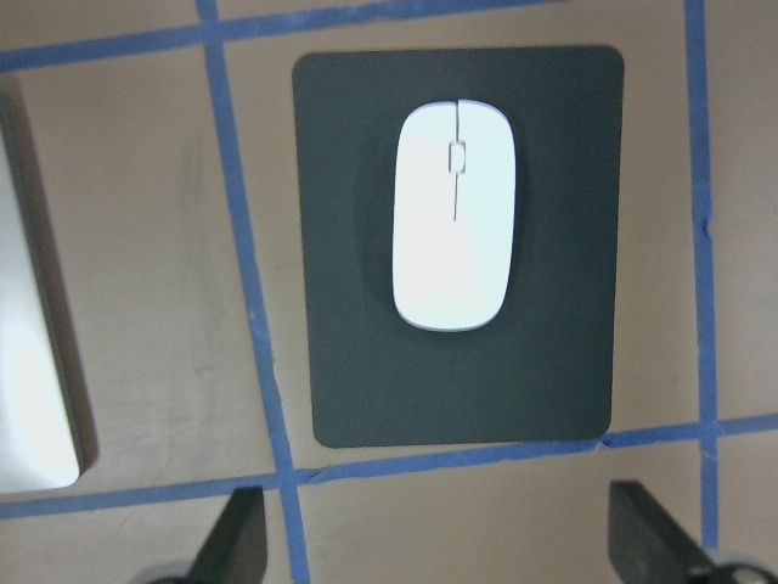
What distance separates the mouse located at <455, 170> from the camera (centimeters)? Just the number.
27.3
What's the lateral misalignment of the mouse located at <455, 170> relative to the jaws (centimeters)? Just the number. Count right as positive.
+1.8
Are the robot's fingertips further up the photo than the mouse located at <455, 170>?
no
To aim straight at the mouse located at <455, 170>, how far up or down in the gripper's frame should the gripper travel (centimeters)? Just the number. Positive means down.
-10.6
